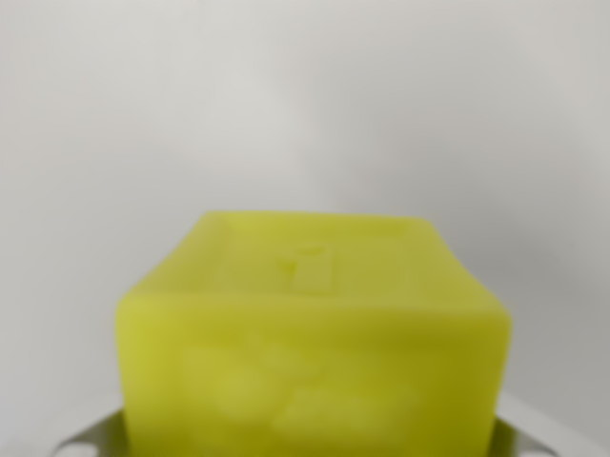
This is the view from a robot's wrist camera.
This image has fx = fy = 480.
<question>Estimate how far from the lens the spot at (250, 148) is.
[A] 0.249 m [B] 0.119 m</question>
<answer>A</answer>
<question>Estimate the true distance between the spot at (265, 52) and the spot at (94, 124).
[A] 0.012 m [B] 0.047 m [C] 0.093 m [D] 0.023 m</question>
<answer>C</answer>
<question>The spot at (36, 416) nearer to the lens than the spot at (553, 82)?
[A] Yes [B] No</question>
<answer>B</answer>
